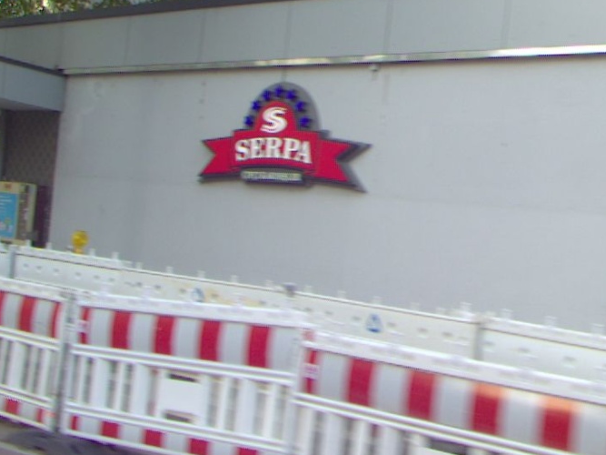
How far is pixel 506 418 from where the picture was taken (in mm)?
4460

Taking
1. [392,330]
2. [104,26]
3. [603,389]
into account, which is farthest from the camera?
[104,26]

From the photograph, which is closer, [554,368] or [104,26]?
[554,368]

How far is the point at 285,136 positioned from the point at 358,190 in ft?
4.12

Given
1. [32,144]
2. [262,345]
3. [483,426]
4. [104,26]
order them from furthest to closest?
[32,144] → [104,26] → [262,345] → [483,426]

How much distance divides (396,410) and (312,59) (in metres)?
6.83

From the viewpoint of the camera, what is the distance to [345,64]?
10.7 meters

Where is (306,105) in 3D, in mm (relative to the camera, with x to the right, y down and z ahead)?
(70, -1417, 11037)

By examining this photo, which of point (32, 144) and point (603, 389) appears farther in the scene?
point (32, 144)

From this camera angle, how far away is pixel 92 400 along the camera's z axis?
9.11 m

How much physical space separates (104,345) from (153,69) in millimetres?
7194

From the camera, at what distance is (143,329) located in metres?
6.16

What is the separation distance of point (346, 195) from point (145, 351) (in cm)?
492

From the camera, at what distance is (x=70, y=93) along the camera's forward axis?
46.8 feet

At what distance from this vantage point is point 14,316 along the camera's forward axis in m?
6.94

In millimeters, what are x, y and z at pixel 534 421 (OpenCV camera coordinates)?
(1164, 940, 4369)

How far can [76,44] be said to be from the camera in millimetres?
14097

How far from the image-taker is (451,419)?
465cm

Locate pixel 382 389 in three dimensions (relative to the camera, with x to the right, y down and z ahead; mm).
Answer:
(447, 859, 4912)

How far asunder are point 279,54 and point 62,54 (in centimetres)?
446

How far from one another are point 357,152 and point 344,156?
0.53ft

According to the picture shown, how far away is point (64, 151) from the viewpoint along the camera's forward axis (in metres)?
14.2

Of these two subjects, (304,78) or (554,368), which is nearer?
(554,368)
